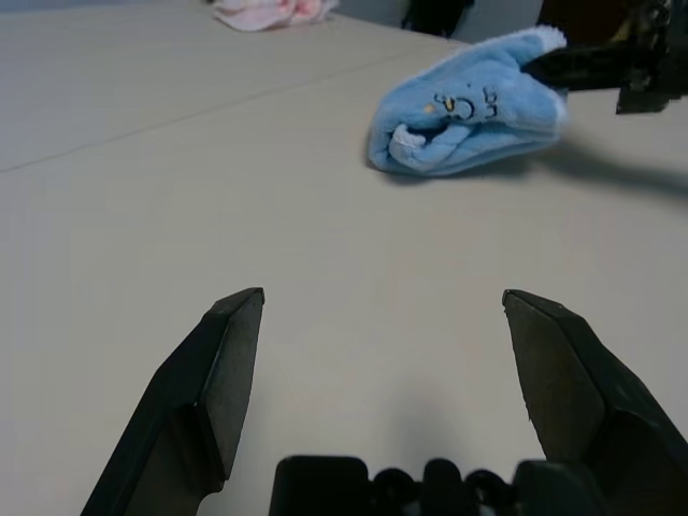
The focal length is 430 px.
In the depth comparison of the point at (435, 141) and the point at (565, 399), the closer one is the point at (565, 399).
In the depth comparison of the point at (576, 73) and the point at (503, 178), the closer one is the point at (576, 73).
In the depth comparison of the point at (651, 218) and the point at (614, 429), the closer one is the point at (614, 429).
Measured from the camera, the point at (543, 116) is 29.9 centimeters away.
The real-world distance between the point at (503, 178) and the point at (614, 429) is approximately 31.8 centimeters.
